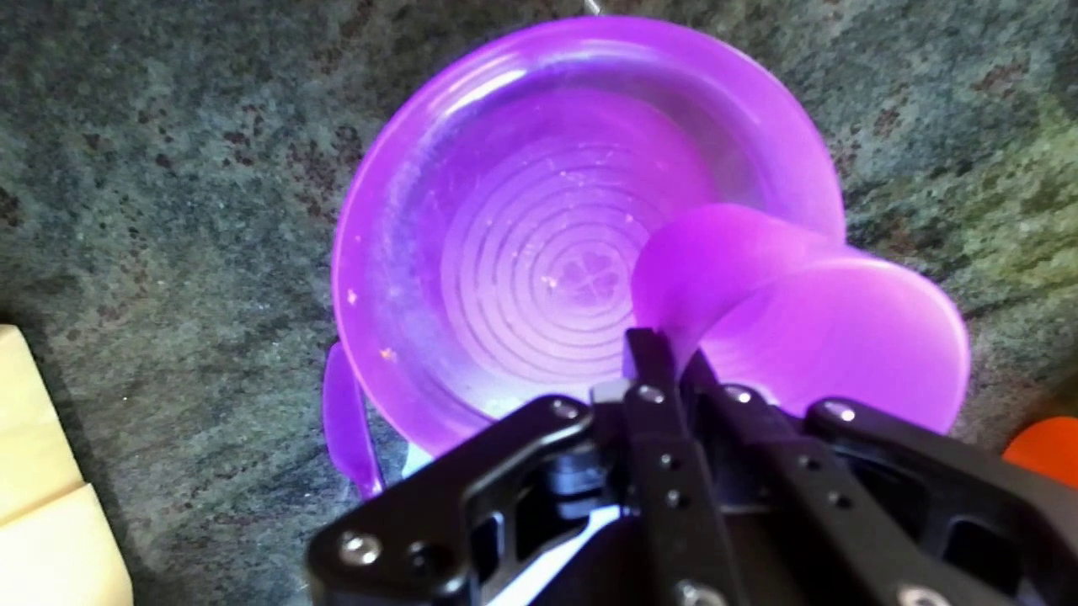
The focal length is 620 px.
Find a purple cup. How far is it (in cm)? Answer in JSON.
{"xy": [834, 336], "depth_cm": 18.5}
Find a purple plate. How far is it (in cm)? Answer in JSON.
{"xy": [523, 194], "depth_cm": 22.5}
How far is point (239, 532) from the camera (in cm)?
33.6
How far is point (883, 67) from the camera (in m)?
0.269
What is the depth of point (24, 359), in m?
0.271
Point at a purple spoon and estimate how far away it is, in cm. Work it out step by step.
Position in the image: (347, 417)
Endpoints: (323, 427), (366, 417)
Size in pixels = sqrt((366 - 323)**2 + (427 - 417)**2) = 44 px
Actual size ~ 2.2 cm
Depth = focal length * actual size / size in pixels = 620 * 2.2 / 44 = 31.0 cm
